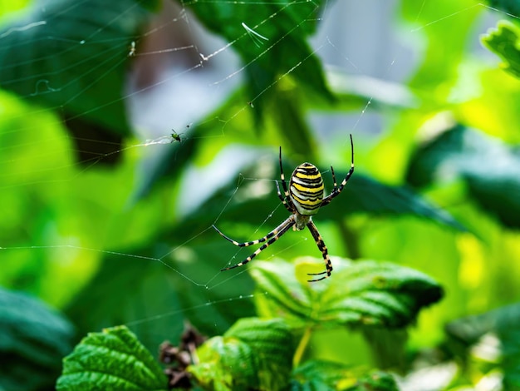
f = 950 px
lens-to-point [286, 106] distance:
23 cm
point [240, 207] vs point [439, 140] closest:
Point [240, 207]
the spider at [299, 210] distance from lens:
21 cm
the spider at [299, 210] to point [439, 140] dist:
7 cm
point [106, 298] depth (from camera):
22 cm
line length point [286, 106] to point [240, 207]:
3 cm
